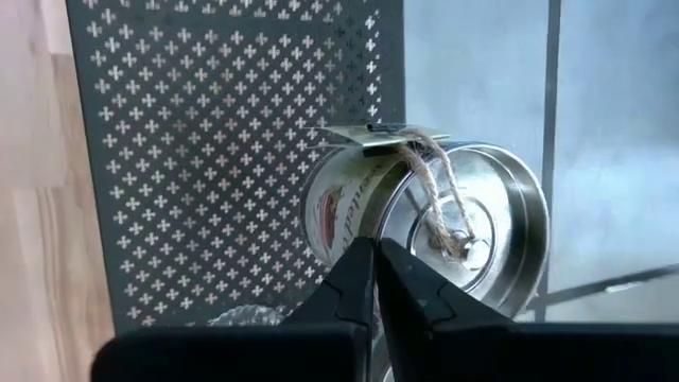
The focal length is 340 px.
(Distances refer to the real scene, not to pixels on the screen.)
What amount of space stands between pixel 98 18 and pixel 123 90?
0.065 metres

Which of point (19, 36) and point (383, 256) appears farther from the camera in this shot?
point (19, 36)

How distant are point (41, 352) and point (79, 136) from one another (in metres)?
0.210

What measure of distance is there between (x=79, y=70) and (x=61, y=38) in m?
0.029

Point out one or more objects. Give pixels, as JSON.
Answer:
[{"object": "silvery can-shaped holder", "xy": [424, 227]}]

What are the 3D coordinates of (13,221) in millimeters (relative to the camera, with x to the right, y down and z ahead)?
(-300, 26, 306)

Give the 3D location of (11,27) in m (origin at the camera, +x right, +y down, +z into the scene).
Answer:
(-0.284, -0.140, 0.290)

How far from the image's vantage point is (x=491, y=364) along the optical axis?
3.9 cm

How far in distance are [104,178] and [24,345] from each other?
17.2 centimetres

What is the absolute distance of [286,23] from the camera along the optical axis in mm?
361

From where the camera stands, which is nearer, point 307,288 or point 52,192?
point 52,192

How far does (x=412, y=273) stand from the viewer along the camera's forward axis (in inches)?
3.07

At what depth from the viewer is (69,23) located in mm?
302

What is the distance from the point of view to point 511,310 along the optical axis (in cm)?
14.3

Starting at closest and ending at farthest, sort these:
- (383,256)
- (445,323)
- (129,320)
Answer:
(445,323)
(383,256)
(129,320)

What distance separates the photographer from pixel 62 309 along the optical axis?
12.86 inches

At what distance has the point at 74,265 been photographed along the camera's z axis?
32.6 centimetres

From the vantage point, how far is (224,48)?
1.125 feet
